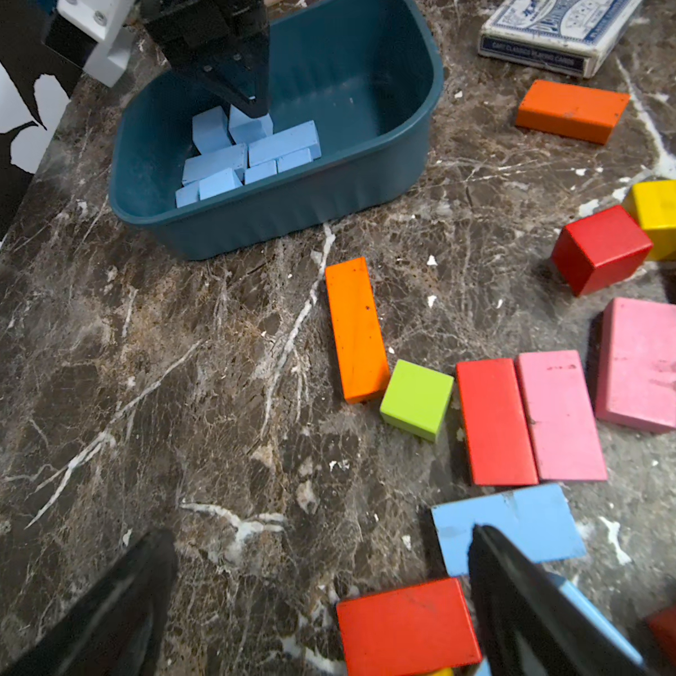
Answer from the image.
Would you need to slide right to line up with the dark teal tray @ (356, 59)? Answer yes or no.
yes

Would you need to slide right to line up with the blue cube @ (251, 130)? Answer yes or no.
no

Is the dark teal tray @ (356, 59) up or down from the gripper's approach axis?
up

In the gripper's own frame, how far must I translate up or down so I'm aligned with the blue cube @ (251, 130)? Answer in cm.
8.2 cm up

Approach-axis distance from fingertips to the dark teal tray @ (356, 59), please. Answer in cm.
33.1 cm

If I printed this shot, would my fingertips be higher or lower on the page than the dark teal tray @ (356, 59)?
lower

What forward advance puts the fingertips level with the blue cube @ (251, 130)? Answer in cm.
30.0 cm

